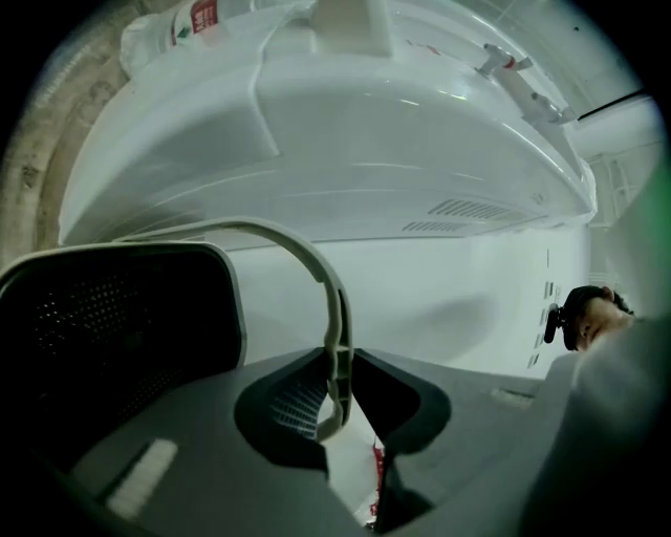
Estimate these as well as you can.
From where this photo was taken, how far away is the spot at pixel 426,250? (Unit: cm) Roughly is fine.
I'd estimate 34 centimetres.
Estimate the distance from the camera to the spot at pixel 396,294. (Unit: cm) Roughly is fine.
34 centimetres from the camera.
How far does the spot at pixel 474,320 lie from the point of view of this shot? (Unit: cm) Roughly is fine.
It's about 36 centimetres away.
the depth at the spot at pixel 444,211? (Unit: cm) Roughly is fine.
Roughly 18 centimetres from the viewpoint.
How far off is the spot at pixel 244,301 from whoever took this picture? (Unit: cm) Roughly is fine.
About 33 centimetres.
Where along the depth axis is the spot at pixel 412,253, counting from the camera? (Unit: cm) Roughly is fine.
It's about 34 centimetres away.
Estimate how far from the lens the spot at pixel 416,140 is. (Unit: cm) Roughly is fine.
7 centimetres or so.
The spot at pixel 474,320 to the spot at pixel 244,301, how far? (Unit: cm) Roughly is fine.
approx 61 centimetres
